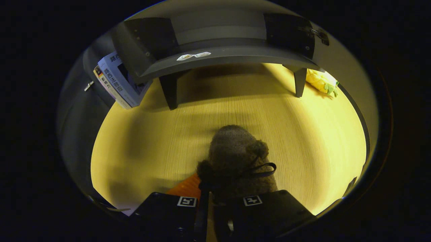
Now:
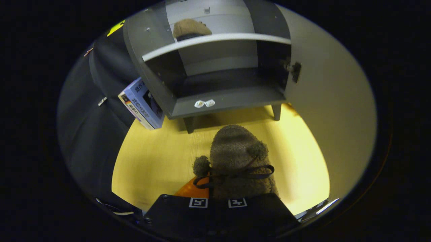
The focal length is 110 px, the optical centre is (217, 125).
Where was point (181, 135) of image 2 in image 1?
[161, 113]
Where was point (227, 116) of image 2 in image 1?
[227, 86]
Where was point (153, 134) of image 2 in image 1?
[129, 114]
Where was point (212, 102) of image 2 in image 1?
[207, 53]
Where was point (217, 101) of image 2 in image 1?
[214, 52]
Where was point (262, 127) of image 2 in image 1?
[280, 102]
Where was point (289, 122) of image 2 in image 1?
[312, 100]
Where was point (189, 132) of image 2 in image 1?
[171, 108]
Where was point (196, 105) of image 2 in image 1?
[179, 59]
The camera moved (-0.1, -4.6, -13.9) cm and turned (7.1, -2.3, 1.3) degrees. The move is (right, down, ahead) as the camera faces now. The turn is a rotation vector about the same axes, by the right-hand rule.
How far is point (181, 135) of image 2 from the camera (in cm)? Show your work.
In image 1: (161, 113)
Lens distortion: too large to triangulate
Depth by eye ~ 40.9 cm
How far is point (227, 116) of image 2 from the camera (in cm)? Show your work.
In image 1: (227, 86)
Lens distortion: too large to triangulate
Depth by eye ~ 43.5 cm
